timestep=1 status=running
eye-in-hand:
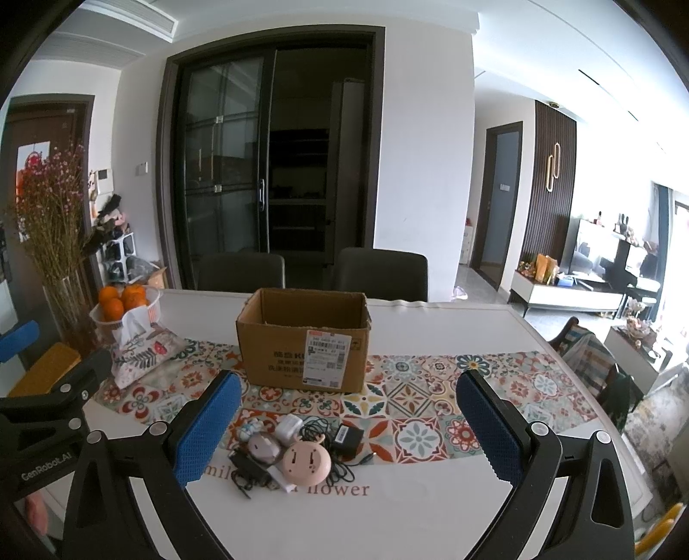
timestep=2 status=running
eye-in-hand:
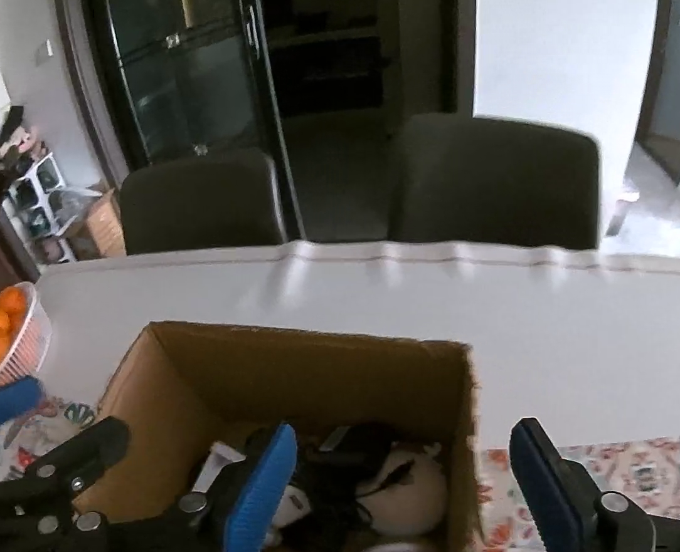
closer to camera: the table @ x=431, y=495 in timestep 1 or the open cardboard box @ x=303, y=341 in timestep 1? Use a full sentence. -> Checking the table @ x=431, y=495 in timestep 1 against the open cardboard box @ x=303, y=341 in timestep 1, the one with less depth is the table.
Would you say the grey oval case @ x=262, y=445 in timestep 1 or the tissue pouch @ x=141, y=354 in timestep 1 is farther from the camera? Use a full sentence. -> Comparing the grey oval case @ x=262, y=445 in timestep 1 with the tissue pouch @ x=141, y=354 in timestep 1, the object at greater depth is the tissue pouch.
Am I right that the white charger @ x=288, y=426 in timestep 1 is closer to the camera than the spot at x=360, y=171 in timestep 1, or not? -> yes
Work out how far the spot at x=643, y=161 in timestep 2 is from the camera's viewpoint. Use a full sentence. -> From where the picture was taken, the spot at x=643, y=161 in timestep 2 is about 227.8 cm away.
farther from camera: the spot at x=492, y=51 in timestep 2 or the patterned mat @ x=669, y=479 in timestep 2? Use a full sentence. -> Of the spot at x=492, y=51 in timestep 2 and the patterned mat @ x=669, y=479 in timestep 2, the more distant from the viewpoint is the spot at x=492, y=51 in timestep 2.
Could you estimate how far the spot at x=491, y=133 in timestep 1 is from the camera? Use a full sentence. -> The distance between the camera and the spot at x=491, y=133 in timestep 1 comes out to 282.8 cm.
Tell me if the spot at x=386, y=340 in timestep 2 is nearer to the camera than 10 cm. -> no
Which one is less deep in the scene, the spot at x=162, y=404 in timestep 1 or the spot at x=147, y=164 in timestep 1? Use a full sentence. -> Of the spot at x=162, y=404 in timestep 1 and the spot at x=147, y=164 in timestep 1, nearest the camera position is the spot at x=162, y=404 in timestep 1.
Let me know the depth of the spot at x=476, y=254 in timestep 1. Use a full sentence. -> The spot at x=476, y=254 in timestep 1 appears at a camera distance of 367.5 cm.
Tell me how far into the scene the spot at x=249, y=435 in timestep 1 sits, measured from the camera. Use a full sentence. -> The depth at the spot at x=249, y=435 in timestep 1 is 36.9 cm.
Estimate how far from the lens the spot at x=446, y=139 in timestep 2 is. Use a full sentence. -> The distance from the camera to the spot at x=446, y=139 in timestep 2 is 62.7 cm.
